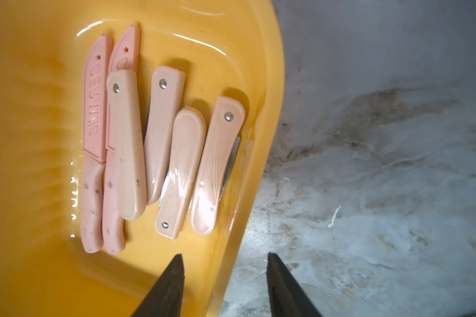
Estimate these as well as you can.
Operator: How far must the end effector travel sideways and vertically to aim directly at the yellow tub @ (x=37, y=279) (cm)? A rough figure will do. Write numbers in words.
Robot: Left by fifteen centimetres, down by six centimetres
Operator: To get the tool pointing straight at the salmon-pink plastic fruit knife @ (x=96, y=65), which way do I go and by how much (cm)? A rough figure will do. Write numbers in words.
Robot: Left by nine centimetres, up by nine centimetres
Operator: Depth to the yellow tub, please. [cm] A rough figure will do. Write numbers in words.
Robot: Fifteen centimetres
